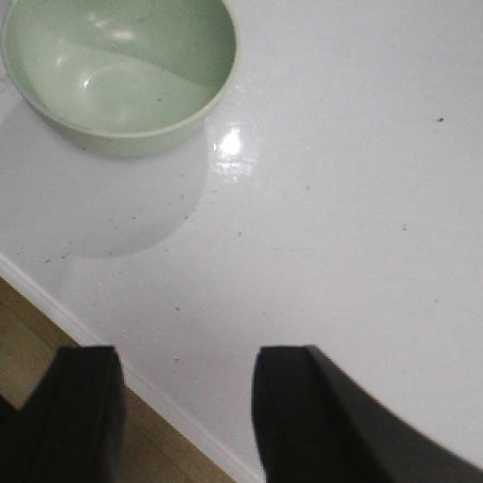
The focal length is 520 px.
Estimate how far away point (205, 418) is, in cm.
28.5
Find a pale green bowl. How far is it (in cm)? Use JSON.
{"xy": [128, 75], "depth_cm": 35.6}
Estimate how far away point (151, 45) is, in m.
0.356
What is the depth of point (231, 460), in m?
0.280
